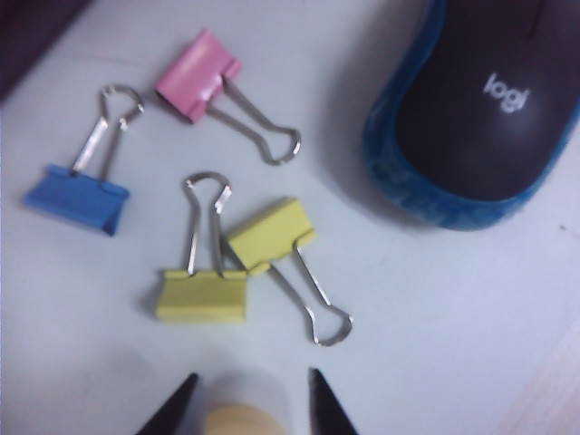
Gripper pointing at the pink clip @ column 197, row 74 with under 1in of offset from its axis? True or false? false
Gripper pointing at the blue clip @ column 78, row 198 with under 1in of offset from its axis? True or false? false
Gripper pointing at the blue-black mouse @ column 480, row 109 with under 1.8in of offset from its axis? True or false? false
